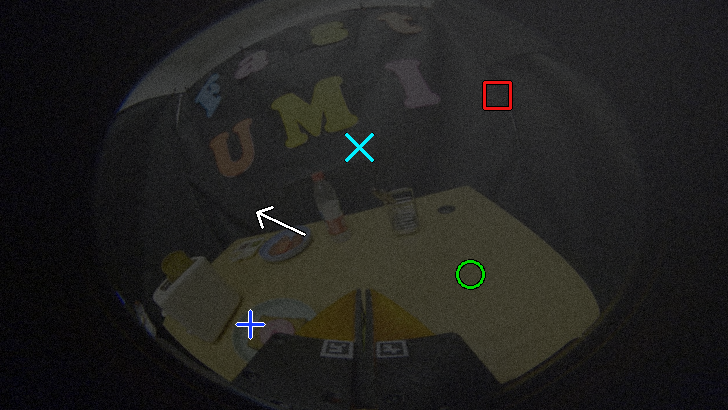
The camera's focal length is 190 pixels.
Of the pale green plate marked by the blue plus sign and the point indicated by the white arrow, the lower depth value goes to the pale green plate marked by the blue plus sign.
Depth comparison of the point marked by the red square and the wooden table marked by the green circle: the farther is the point marked by the red square.
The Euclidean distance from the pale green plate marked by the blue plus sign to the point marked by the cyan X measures 0.809 m.
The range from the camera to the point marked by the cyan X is 0.781 m.
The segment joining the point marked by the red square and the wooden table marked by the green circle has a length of 0.895 m.
